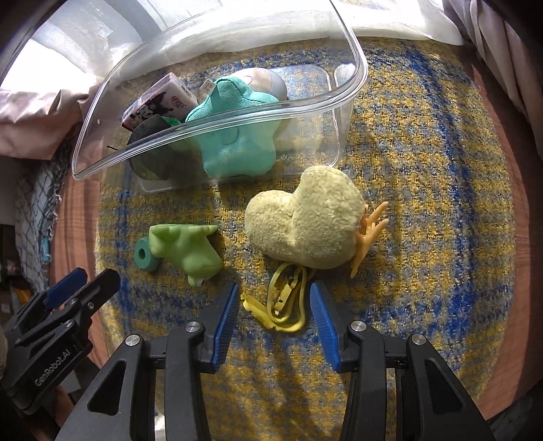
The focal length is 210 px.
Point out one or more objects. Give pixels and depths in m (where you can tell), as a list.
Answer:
- teal star plush [234,139]
- yellow strap [283,305]: 0.143 m

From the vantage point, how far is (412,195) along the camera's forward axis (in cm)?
14.1

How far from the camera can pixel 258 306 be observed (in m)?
0.147

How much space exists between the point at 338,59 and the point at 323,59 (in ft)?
0.054

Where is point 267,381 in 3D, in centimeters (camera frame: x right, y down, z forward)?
(-0.5, 13.5, 15.4)

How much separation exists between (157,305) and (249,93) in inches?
8.37

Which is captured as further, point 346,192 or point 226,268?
point 226,268

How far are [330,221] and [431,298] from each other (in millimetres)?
120

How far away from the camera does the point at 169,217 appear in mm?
186

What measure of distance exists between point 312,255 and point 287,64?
0.202m

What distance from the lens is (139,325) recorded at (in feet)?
0.620

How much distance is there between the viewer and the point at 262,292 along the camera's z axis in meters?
0.159

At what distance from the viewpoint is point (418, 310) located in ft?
0.433

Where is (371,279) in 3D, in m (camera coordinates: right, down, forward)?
(0.074, 0.036, 0.144)

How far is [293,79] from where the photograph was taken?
6.68 inches

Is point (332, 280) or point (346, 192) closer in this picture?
point (346, 192)

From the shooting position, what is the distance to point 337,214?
10.7 centimetres
